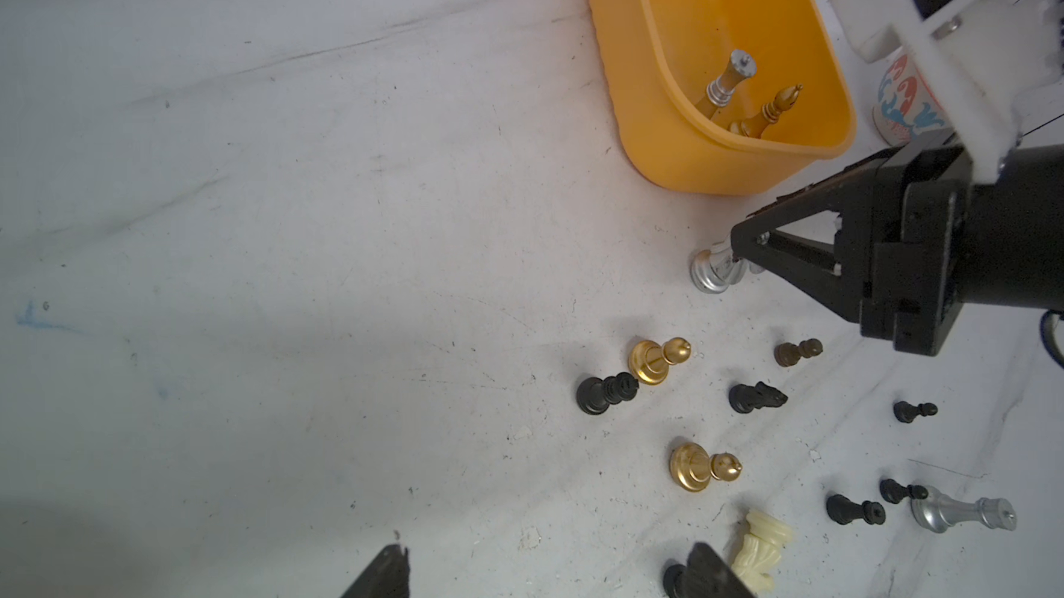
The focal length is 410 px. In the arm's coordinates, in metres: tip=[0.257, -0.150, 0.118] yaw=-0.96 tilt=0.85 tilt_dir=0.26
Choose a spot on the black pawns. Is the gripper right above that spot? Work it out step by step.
Black pawns: at (605, 393)
Going straight down, the gripper lands at: (455, 518)
Error right in the image ≈ 0.065 m
Error up in the image ≈ 0.052 m
Image right, in the arm's axes = (cos(yaw), sin(yaw)) = (cos(-0.96), sin(-0.96)) = (0.574, -0.819)
Image up, in the arm's axes = (-sin(yaw), cos(yaw)) = (0.819, 0.574)
Move = error right × image right + error up × image up = 0.065 × (0.574, -0.819) + 0.052 × (0.819, 0.574) = (0.080, -0.023) m
Target = tip + move = (0.257, -0.150) + (0.080, -0.023) = (0.337, -0.173) m
Distance to move = √(0.080² + (-0.023)²) = 0.083 m
Lined up (within 0.02 m)? 0.083 ≥ 0.02, so no
